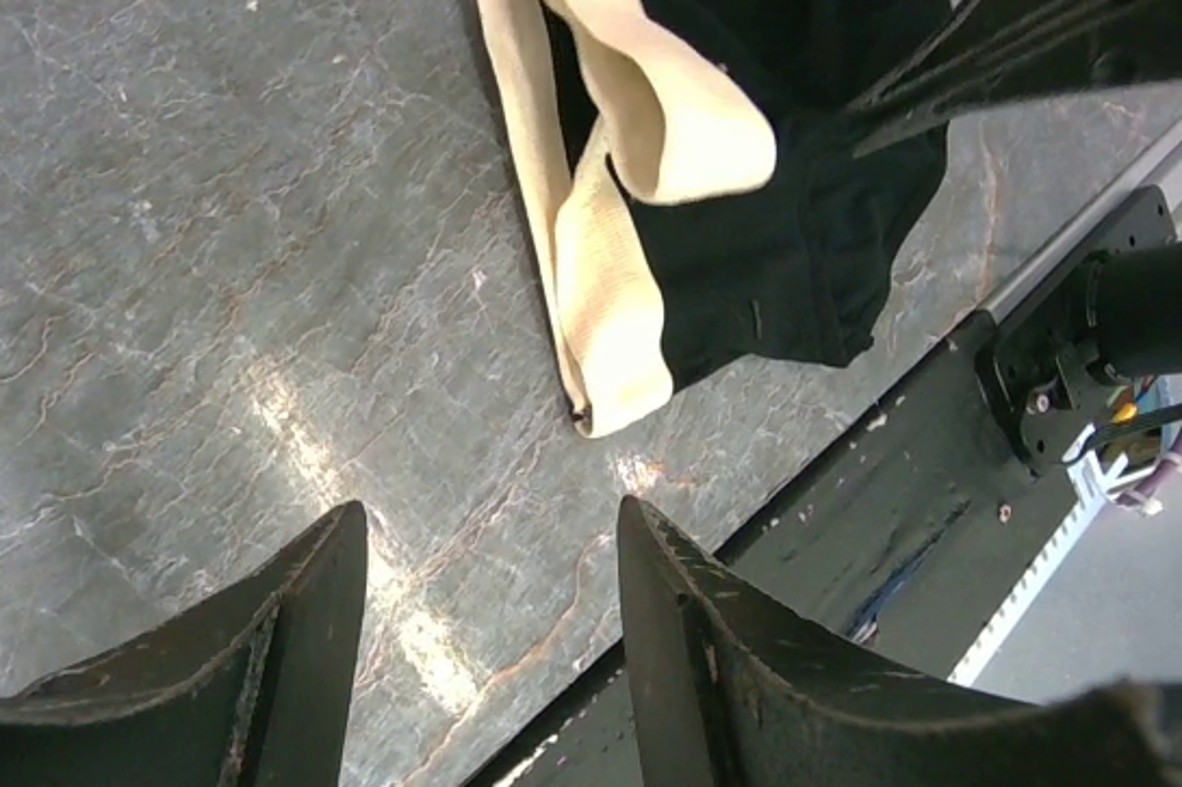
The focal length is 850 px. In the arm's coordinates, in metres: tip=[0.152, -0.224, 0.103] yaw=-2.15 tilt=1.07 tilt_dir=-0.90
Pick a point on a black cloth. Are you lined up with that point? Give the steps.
Black cloth: pixel (775, 272)
Going straight down, the gripper lands at: (324, 518)
Gap right in the image ≈ 0.164 m
Gap up in the image ≈ 0.088 m
Image right, in the arm's axes = (cos(yaw), sin(yaw)) = (cos(-2.15), sin(-2.15)) = (-0.547, -0.837)
Image up, in the arm's axes = (-sin(yaw), cos(yaw)) = (0.837, -0.547)
Move = gap right * image right + gap up * image up = 0.164 * (-0.547, -0.837) + 0.088 * (0.837, -0.547) = (-0.016, -0.185) m
Goal = tip + move = (0.152, -0.224) + (-0.016, -0.185) = (0.136, -0.409) m
Distance to move = sqrt((-0.016)^2 + (-0.185)^2) = 0.186 m
Lined up (within 0.02 m)? 0.186 >= 0.02, so no
